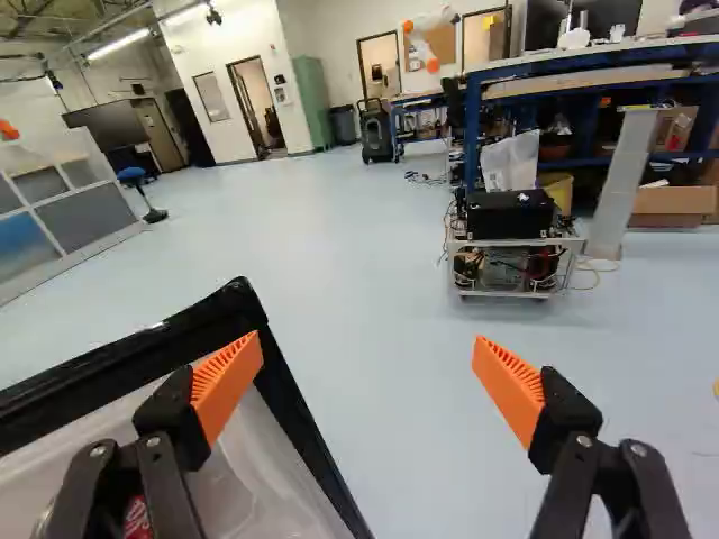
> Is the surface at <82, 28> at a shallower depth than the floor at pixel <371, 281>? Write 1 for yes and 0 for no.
0
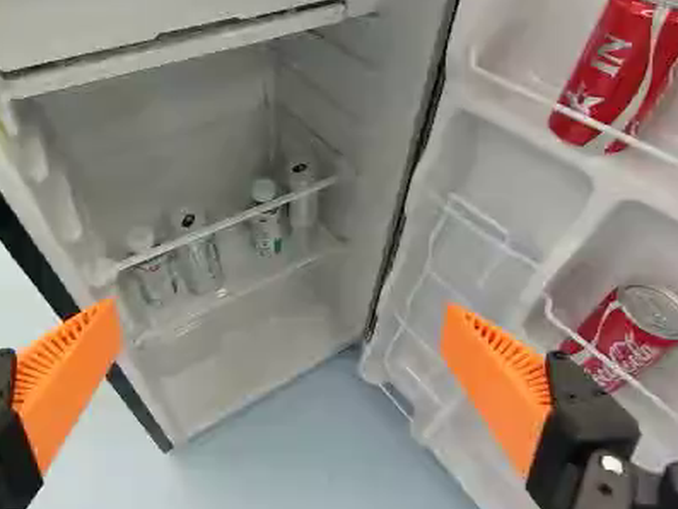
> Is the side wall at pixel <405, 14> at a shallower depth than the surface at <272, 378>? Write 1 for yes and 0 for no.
1
